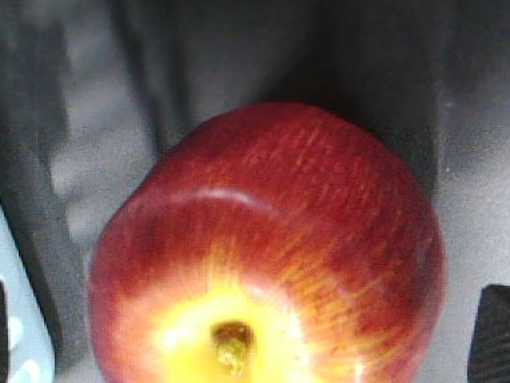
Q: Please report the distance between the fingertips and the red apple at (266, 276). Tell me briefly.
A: The red apple at (266, 276) sits 12 millimeters from the gripper's fingertips.
